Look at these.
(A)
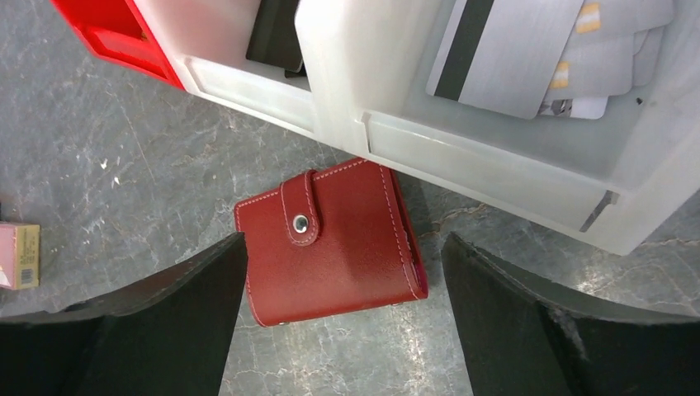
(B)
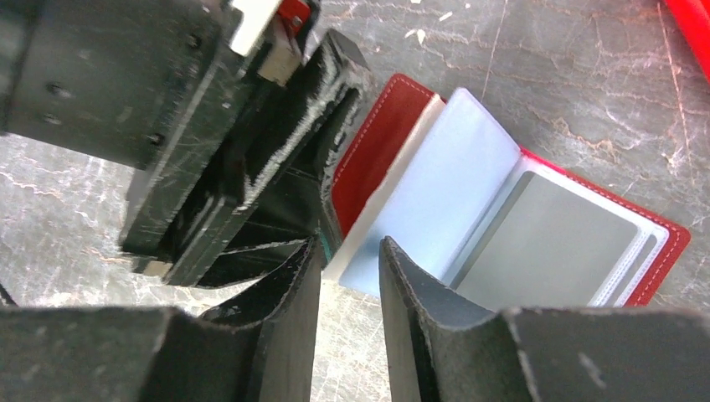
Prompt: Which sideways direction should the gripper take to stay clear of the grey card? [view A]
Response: Left.

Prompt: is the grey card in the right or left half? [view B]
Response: Right.

